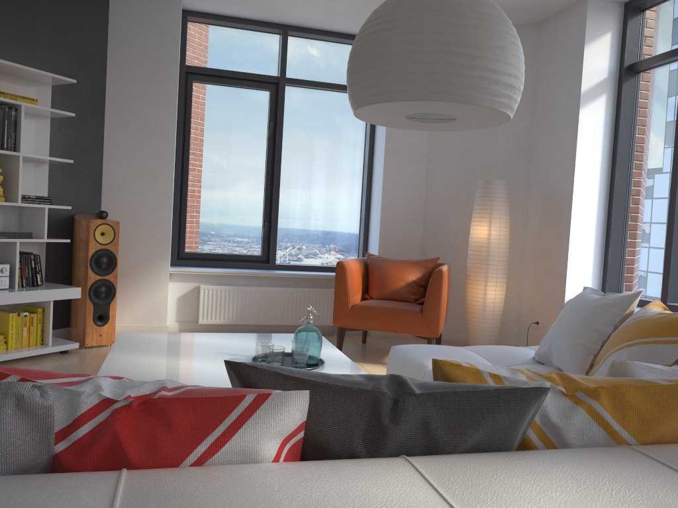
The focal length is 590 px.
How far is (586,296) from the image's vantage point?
9.63ft

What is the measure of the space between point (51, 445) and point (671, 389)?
104 cm

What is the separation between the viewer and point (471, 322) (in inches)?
201

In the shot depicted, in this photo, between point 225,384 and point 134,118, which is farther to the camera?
point 134,118

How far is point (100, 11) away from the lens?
491 centimetres

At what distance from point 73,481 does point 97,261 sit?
4.13 metres

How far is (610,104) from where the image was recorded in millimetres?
4741

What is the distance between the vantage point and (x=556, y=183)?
16.1 feet

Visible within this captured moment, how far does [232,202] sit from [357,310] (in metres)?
1.90

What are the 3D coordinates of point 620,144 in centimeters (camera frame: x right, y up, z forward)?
(227, 88, 473)

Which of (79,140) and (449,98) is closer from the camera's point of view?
(449,98)

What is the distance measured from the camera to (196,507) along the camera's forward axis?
27.3 inches

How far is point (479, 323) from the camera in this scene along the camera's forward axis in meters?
5.05

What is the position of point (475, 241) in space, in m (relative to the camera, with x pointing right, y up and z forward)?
(1.18, 0.11, 5.05)

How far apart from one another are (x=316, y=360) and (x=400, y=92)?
1.31 meters

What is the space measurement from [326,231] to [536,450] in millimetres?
5147

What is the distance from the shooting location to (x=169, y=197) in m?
5.20

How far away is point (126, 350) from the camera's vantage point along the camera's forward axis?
2697 millimetres

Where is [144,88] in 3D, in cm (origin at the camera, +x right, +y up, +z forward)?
(-169, 143, 509)

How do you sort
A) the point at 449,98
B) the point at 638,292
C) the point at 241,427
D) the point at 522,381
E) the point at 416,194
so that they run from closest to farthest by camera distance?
the point at 241,427 < the point at 522,381 < the point at 449,98 < the point at 638,292 < the point at 416,194

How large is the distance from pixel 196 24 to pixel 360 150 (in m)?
2.01

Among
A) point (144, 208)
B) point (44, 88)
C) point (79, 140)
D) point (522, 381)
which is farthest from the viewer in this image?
point (144, 208)

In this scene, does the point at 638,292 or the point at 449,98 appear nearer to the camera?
the point at 449,98
